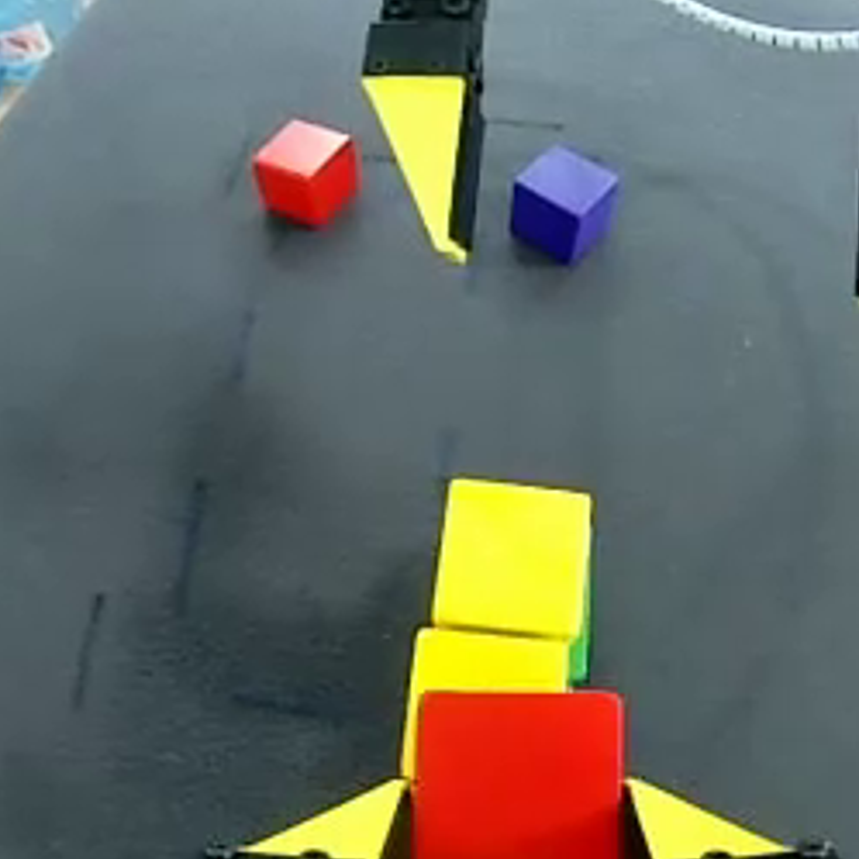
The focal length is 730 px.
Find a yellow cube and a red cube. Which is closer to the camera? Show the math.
Yellow cube: at (515, 543), depth: about 15.0 cm
Red cube: at (308, 163), depth: about 25.3 cm
Compare the depths: 15.0 < 25.3
Answer: yellow cube
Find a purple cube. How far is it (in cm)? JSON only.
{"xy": [560, 198], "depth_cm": 25.4}
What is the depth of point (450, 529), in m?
0.150
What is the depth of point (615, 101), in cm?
32.0
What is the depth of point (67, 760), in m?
0.205
